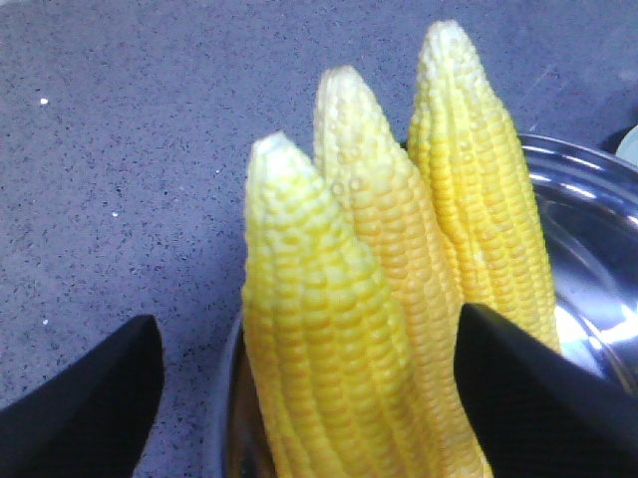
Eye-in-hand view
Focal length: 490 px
depth order the point at (378, 346) vs the point at (367, 25) - farther - The point at (367, 25).
line length the point at (379, 439) to the point at (192, 173) - 26 cm.
estimated depth of the point at (120, 309) - 30 cm.
more remote of the point at (379, 439) and the point at (457, 152) - The point at (457, 152).
Euclidean the point at (367, 25)–the point at (457, 152) - 32 cm.
which nearer the point at (192, 173) or the point at (376, 415) - The point at (376, 415).
the point at (376, 415) / the point at (120, 309) distance - 21 cm.
